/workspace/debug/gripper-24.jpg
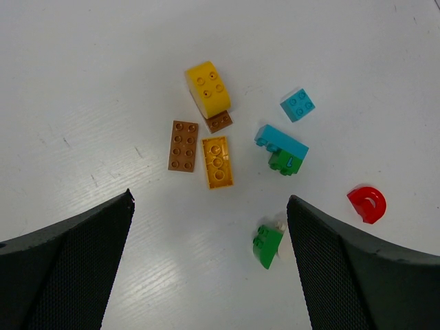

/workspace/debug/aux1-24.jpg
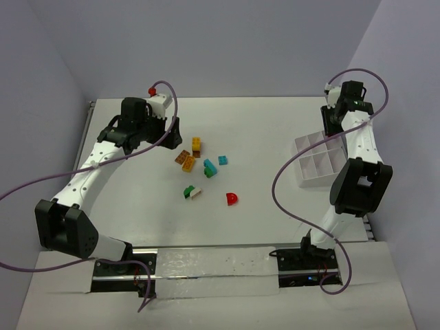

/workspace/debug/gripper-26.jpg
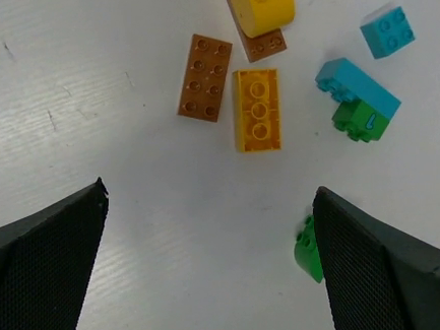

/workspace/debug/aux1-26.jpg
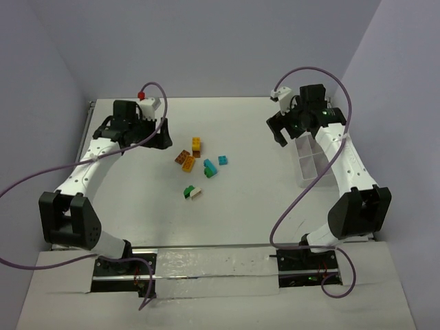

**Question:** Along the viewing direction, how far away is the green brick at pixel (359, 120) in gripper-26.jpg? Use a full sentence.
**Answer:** Relative to the camera, the green brick at pixel (359, 120) in gripper-26.jpg sits at a depth of 31.6 centimeters.

